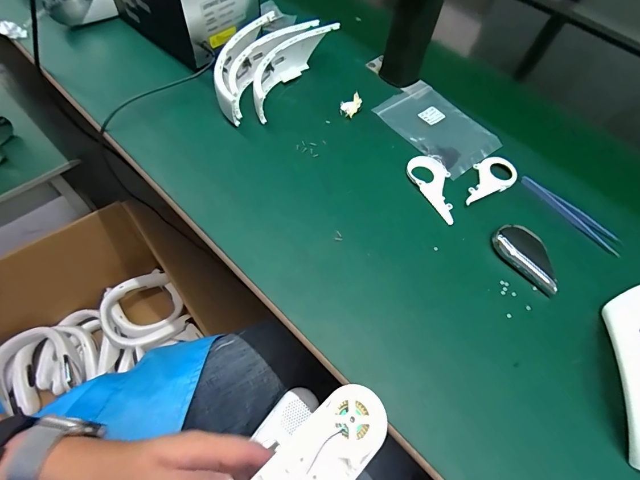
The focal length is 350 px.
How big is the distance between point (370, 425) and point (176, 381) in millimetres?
252

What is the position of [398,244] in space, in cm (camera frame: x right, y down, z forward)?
(8.4, 0.5, 37.0)

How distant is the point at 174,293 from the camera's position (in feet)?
3.51

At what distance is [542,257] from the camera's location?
0.37 m

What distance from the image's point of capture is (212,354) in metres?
0.45

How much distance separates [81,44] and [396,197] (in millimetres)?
522

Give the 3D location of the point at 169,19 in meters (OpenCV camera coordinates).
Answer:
(-0.198, -0.291, 0.458)

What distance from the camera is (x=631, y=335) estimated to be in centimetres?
31.2

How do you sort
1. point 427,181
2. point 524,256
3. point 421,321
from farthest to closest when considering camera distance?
point 427,181
point 524,256
point 421,321

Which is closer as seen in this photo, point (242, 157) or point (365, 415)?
point (365, 415)

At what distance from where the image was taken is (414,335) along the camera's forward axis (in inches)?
13.03

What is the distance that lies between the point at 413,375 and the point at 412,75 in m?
0.41

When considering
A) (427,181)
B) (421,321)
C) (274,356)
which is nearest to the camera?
(421,321)

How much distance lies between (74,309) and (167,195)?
0.84 m

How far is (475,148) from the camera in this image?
17.51 inches

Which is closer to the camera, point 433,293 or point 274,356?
point 433,293

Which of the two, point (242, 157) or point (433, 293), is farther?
point (242, 157)

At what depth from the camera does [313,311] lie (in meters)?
0.33

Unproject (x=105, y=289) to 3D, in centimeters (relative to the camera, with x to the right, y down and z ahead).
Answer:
(-62.4, 14.3, 100.8)

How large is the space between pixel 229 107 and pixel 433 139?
0.26 meters

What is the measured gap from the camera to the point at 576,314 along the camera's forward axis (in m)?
0.34

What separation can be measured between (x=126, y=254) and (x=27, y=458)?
827 mm

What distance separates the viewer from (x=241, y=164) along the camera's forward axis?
1.387 ft
